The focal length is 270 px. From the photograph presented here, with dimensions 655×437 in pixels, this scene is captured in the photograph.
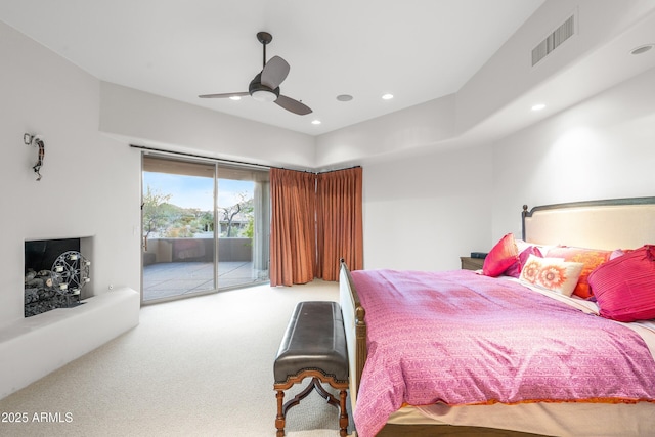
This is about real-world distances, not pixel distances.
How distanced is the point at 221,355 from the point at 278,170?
3363mm

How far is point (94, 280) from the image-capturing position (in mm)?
3125

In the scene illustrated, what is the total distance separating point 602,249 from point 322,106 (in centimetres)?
340

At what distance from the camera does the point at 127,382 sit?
6.85 feet

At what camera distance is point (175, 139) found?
3625 millimetres

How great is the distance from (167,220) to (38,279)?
5.88ft

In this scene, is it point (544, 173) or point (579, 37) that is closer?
point (579, 37)

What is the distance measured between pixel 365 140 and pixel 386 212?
1301mm

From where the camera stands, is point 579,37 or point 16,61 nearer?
point 579,37

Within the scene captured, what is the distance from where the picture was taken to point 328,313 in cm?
219

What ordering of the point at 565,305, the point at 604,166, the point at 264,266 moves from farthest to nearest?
the point at 264,266
the point at 604,166
the point at 565,305

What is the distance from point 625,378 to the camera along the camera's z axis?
121cm

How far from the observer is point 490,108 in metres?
2.73

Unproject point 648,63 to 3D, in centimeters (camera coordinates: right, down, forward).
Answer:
(221, -107, 184)

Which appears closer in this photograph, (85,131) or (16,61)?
(16,61)

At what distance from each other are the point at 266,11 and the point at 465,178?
3.25 meters

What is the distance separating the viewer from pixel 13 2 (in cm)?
200

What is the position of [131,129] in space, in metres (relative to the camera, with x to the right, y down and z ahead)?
(-2.42, -1.10, 3.28)

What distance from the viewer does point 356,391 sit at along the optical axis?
1.38 m

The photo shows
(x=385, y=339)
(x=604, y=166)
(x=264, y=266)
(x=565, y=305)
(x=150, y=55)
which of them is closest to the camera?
(x=385, y=339)

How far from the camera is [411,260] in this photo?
4.45 metres

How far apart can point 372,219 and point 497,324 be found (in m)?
3.59

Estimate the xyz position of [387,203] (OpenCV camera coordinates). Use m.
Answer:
(1.07, -0.27, 4.75)
